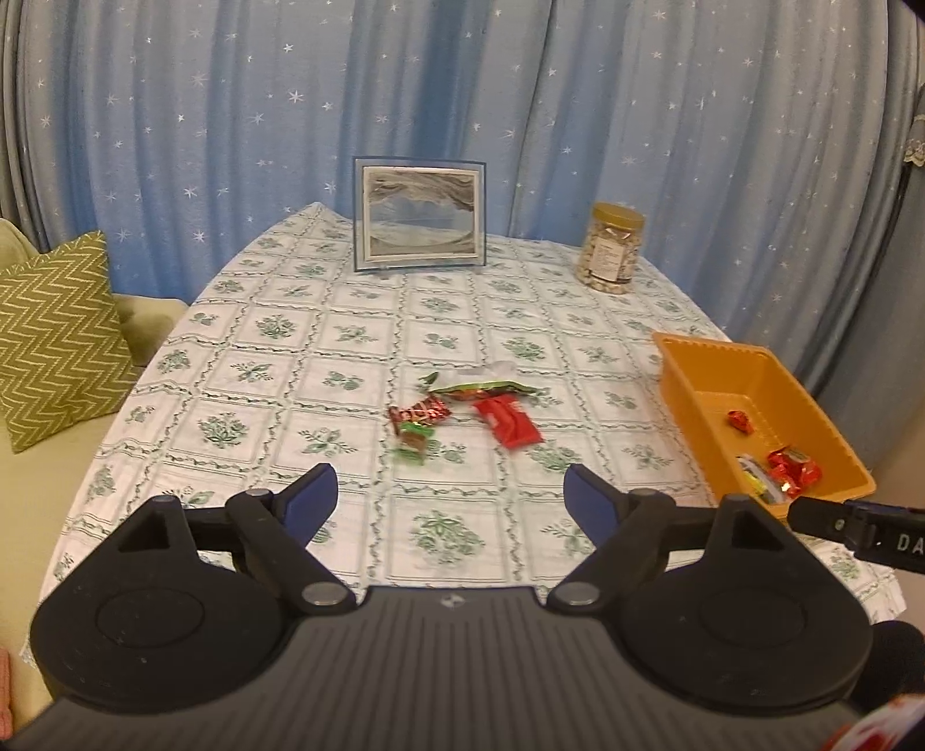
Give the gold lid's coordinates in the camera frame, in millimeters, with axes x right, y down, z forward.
284, -246, 650

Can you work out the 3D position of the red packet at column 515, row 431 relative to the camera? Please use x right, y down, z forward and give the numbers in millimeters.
58, 60, 383

